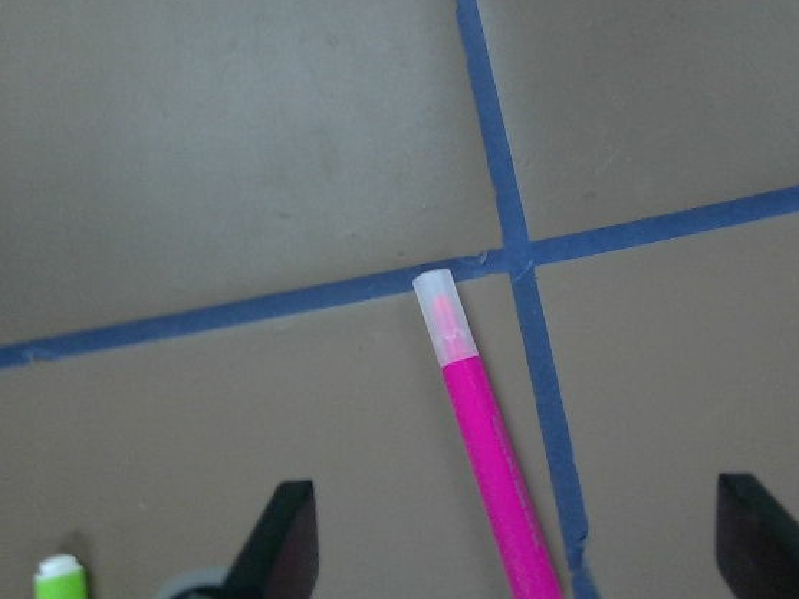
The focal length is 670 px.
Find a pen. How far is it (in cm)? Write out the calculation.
Location: (503, 490)
Opposite edges: (466, 444), (506, 430)
Span in pixels = √((506 − 466)² + (444 − 430)²) = 42 px
Real span ≈ 1.5 cm
Depth = focal length × real span / span in pixels = 670 × 1.5 / 42 = 23.9 cm
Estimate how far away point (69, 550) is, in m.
0.26
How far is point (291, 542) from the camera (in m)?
0.13
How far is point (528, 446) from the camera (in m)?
0.25
